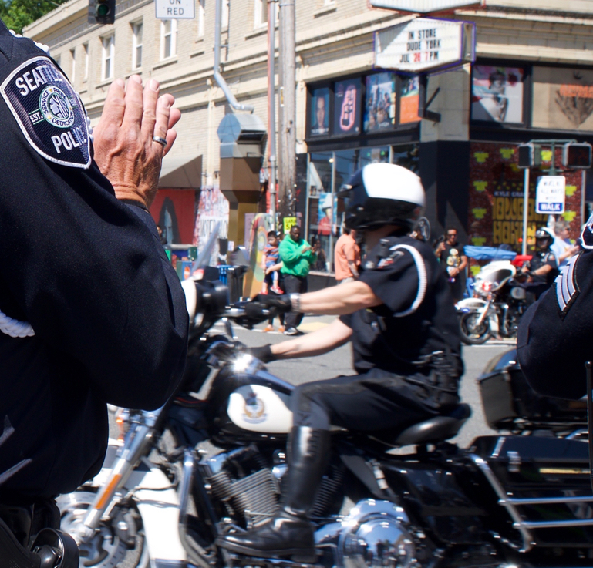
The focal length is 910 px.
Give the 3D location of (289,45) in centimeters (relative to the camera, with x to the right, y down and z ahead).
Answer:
(-12, -425, 1622)

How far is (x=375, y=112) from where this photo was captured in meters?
19.5

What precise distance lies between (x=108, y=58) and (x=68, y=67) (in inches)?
180

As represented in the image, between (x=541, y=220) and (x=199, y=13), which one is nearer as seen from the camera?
(x=541, y=220)

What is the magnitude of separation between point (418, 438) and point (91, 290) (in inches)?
104

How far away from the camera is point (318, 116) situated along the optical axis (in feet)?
70.6

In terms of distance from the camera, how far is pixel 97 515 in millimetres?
3671

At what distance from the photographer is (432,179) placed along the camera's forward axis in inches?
709

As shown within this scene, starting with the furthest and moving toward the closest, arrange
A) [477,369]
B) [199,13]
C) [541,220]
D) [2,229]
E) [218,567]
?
[199,13] > [541,220] > [477,369] > [218,567] > [2,229]

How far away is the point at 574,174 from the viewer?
18944 millimetres

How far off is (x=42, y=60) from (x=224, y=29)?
25.0m

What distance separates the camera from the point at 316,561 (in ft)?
11.8

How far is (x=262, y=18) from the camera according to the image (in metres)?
23.9

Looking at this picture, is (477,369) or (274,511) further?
(477,369)

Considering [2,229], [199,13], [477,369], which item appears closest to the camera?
[2,229]

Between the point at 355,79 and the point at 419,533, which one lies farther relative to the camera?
the point at 355,79

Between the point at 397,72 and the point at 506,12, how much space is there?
2396 mm

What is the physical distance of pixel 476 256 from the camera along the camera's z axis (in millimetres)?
17777

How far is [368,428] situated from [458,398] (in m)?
0.44

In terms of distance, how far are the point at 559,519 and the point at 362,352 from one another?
1.09 m

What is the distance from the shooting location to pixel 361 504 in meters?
3.66

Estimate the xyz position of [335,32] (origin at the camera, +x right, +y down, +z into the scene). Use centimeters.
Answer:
(86, -562, 2043)

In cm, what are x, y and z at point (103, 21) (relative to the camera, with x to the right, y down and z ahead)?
(-303, -413, 1432)
